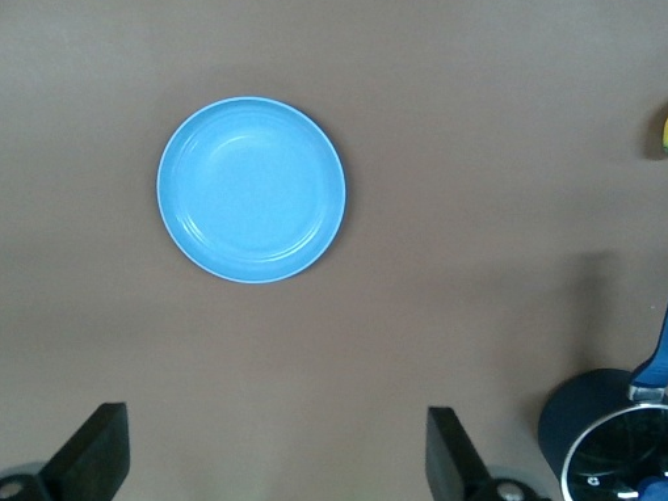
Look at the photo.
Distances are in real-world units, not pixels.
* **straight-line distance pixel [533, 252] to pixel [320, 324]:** 25.7cm
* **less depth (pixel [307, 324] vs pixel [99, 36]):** Pixel [99, 36]
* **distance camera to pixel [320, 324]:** 60.4cm
